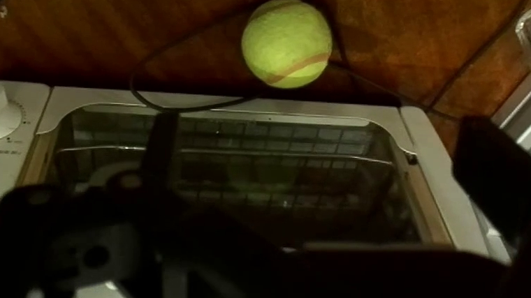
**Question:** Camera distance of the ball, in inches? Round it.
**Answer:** 13 in

